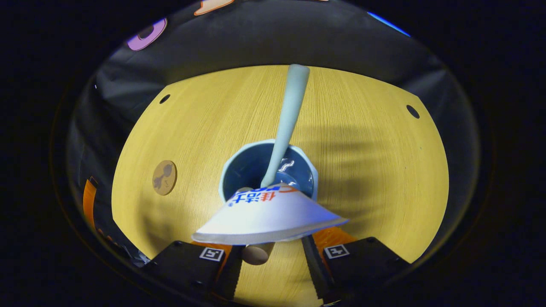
Question: Where in the image do you see the wooden desktop, and how far from the camera (in cm)?
Answer: (367, 170), 18.6 centimeters

Question: What's the z-distance of the point at (242, 251) from the camera? I need it in cm.
Answer: 7.7 centimeters

Question: Where in the image do you see a coaster, and how far from the camera (in cm)?
Answer: (164, 178), 21.1 centimeters

